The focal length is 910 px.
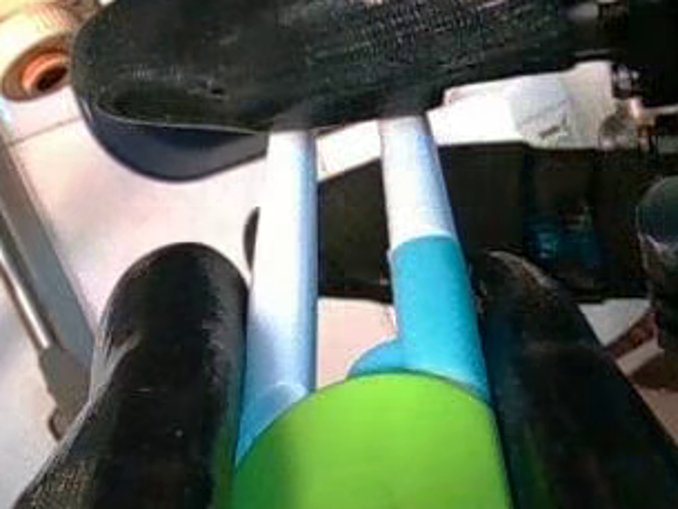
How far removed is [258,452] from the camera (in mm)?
74

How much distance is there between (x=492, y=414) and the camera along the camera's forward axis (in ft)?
0.248

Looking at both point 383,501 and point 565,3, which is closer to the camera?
point 383,501

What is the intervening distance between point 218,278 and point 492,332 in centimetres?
2.9

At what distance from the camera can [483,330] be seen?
0.087m

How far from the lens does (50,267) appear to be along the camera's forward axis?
0.529m

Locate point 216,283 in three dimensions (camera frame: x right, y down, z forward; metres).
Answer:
(-0.013, 0.003, 0.093)

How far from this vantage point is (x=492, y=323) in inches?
3.38

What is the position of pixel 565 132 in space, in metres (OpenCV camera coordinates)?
(0.157, -0.085, 0.629)

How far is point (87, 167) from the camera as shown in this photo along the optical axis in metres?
0.546

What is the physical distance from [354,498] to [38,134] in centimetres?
50.7

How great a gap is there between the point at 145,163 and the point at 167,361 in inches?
19.44

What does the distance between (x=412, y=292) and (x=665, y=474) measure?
0.031m

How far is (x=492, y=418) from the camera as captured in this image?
0.075m

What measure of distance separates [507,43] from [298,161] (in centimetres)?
2.9

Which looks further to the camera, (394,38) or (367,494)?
(394,38)

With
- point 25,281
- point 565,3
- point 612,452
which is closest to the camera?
point 612,452

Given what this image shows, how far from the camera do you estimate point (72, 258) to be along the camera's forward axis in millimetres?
536

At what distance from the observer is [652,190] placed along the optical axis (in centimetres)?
10.2

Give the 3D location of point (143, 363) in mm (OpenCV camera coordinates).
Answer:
(-17, 9, 75)

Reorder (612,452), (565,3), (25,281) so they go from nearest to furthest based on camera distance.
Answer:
(612,452), (565,3), (25,281)
